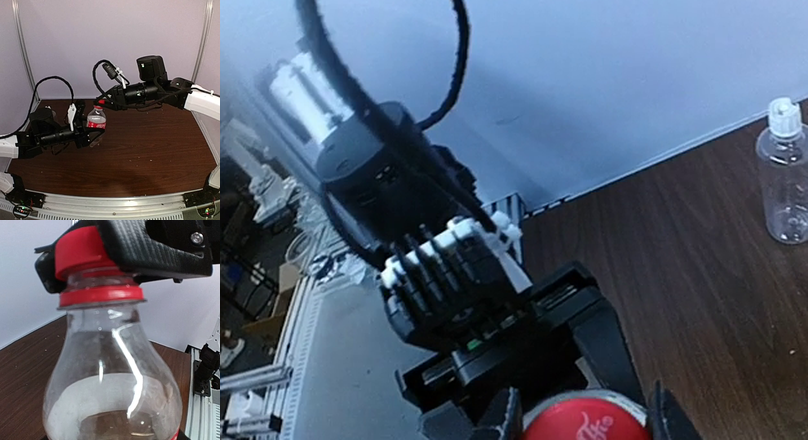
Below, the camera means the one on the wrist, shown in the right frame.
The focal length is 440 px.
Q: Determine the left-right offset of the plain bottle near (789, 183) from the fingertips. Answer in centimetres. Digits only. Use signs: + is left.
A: -21.7
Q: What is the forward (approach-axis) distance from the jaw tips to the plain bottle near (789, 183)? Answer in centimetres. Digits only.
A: 32.1
